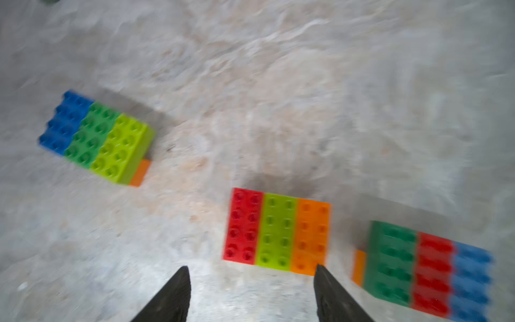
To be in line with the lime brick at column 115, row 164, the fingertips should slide 14 cm left.
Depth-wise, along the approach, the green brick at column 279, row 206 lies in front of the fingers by 8 cm.
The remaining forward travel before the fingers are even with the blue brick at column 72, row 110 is 15 cm.
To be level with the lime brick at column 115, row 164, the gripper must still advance 11 cm.
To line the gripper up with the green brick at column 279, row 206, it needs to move 3 cm right.
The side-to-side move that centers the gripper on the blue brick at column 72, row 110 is 20 cm left.
